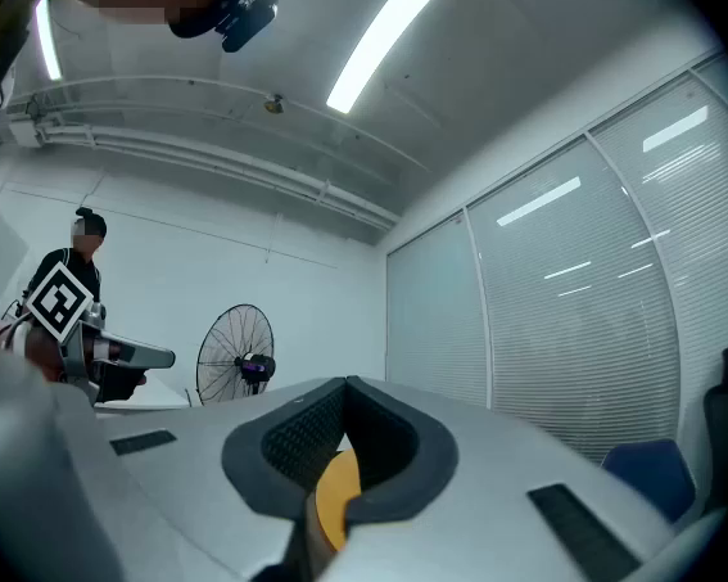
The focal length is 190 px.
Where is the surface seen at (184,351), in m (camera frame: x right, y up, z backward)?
(-1.608, -0.575, -1.316)

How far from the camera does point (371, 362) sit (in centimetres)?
218.5

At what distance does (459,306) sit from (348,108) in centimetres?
182.0

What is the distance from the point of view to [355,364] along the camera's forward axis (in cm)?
209.1

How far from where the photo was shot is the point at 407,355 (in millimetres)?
1840

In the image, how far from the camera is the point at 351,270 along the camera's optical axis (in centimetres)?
248.4

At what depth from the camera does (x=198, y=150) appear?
4.163ft

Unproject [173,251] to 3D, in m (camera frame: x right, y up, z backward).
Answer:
(-1.951, 0.390, -1.454)

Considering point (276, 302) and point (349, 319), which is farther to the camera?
point (349, 319)

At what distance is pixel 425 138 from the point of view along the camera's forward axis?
2.092 metres

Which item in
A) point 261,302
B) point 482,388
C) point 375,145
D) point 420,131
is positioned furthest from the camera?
point 375,145

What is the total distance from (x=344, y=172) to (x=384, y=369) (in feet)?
8.973

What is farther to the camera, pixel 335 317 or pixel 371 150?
pixel 371 150

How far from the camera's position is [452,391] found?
4.409ft

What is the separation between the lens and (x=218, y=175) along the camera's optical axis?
189.4cm

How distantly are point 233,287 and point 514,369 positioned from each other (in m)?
2.405

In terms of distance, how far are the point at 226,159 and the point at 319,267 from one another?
159.3 cm

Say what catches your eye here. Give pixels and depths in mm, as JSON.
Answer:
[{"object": "pedestal fan", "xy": [235, 356], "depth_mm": 1059}]
